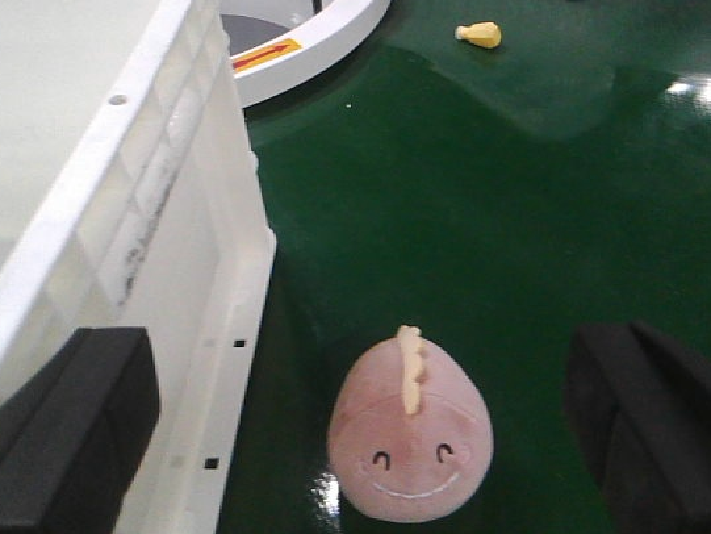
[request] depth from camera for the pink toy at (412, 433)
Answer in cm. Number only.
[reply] 29.9
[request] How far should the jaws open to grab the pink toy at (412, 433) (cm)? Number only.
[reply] 8.0
